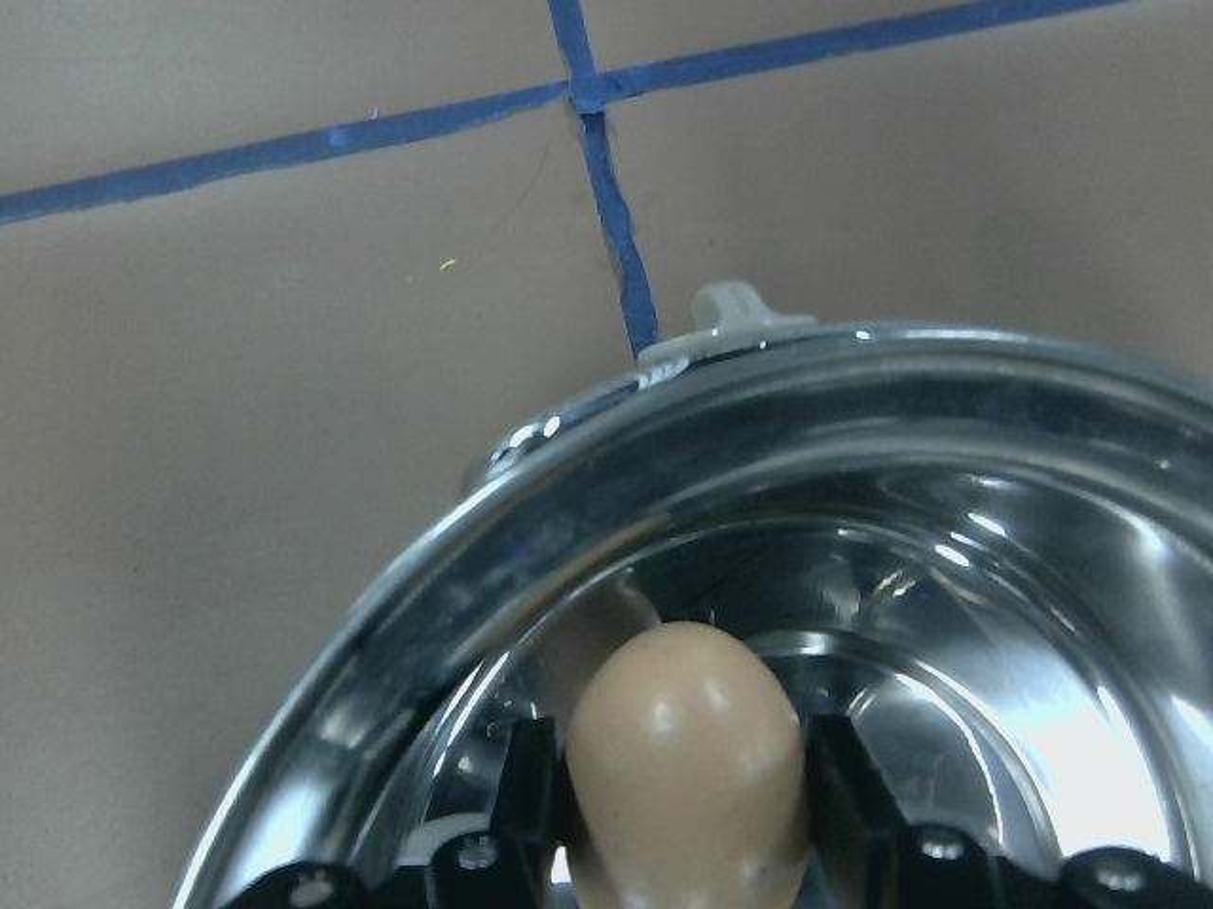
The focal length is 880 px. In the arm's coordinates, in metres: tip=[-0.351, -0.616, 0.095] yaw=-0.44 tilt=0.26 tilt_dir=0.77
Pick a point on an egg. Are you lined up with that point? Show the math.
Egg: at (685, 748)
Going straight down, the gripper lands at: (679, 772)
Offset right in the image ~ -0.003 m
Offset up in the image ~ 0.009 m
Image right, in the arm's axes = (cos(yaw), sin(yaw)) = (cos(-0.44), sin(-0.44)) = (0.905, -0.426)
Image up, in the arm's axes = (-sin(yaw), cos(yaw)) = (0.426, 0.905)
Move = offset right * image right + offset up * image up = -0.003 * (0.905, -0.426) + 0.009 * (0.426, 0.905) = (0.001, 0.009) m
Target = tip + move = (-0.351, -0.616) + (0.001, 0.009) = (-0.350, -0.607) m
Distance to move = sqrt(0.001**2 + 0.009**2) = 0.009 m
Lined up (within 0.02 m)? 0.009 < 0.02, so yes
